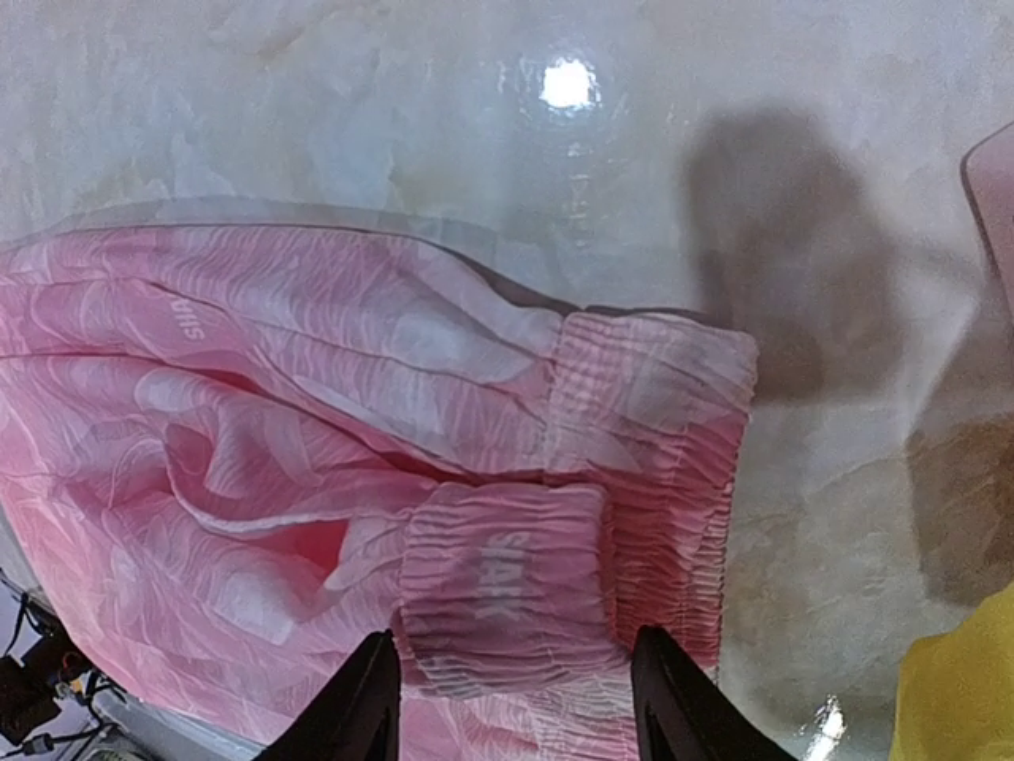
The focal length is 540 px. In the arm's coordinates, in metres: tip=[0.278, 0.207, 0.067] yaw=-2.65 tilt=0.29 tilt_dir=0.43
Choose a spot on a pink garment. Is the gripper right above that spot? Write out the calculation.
Pink garment: pixel (287, 443)
Spot straight below the gripper: (516, 657)
Gap right in the picture ≈ -0.074 m
Gap up in the picture ≈ 0.016 m
Picture right, in the arm's axes = (cos(yaw), sin(yaw)) = (cos(-2.65), sin(-2.65)) = (-0.882, -0.472)
Picture up, in the arm's axes = (-sin(yaw), cos(yaw)) = (0.472, -0.882)
Move = gap right × picture right + gap up × picture up = -0.074 × (-0.882, -0.472) + 0.016 × (0.472, -0.882) = (0.073, 0.021) m
Target = tip + move = (0.278, 0.207) + (0.073, 0.021) = (0.351, 0.228) m
Length of the move = √(0.073² + 0.021²) = 0.076 m
Lined up (within 0.02 m)? 0.076 ≥ 0.02, so no
